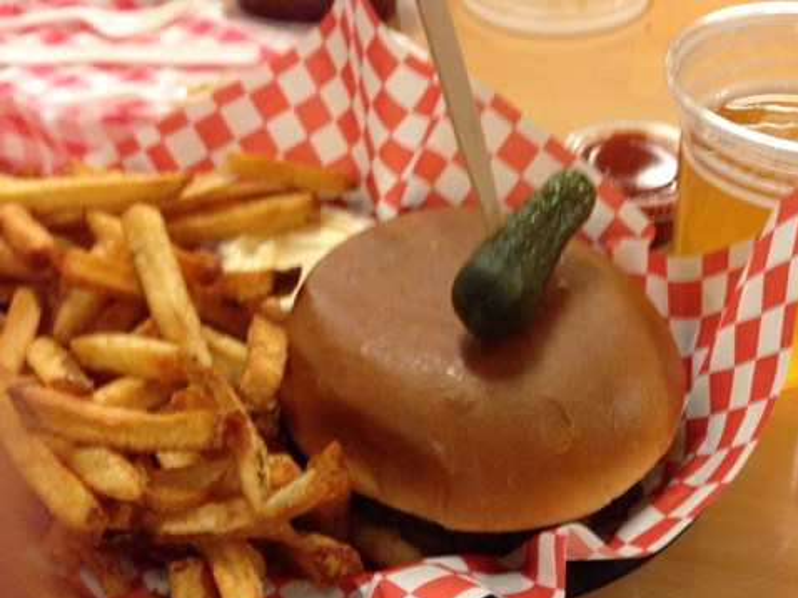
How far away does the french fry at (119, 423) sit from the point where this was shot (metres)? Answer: ~0.336 m
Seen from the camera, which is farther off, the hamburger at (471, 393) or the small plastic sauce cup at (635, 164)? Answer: the small plastic sauce cup
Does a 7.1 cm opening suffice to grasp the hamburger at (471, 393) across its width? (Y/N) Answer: N
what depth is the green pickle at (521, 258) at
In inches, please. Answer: ~14.0 in
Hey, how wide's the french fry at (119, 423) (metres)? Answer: ~0.011 m
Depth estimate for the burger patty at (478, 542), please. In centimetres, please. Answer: ~36.7 cm
